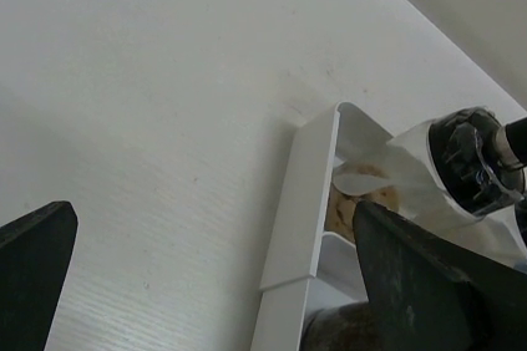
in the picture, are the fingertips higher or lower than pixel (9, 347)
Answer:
The fingertips are higher in the picture.
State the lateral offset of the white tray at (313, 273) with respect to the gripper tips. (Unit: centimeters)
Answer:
Best guess: 5 cm to the right.
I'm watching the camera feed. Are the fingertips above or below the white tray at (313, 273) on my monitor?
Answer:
The fingertips appear above the white tray at (313, 273) in the image.
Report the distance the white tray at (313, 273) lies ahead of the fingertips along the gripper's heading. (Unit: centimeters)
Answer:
About 3 cm, forward only.
